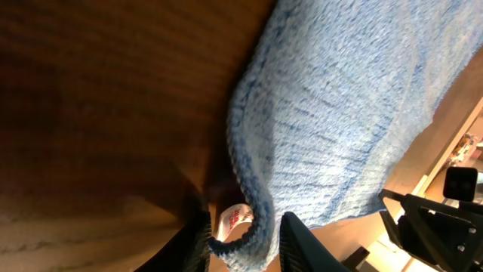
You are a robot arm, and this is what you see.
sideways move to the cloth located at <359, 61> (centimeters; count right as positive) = 5.4
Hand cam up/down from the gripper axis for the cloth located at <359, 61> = up
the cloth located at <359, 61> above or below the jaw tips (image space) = above
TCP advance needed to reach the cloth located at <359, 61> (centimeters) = 4.4
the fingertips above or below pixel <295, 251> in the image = above
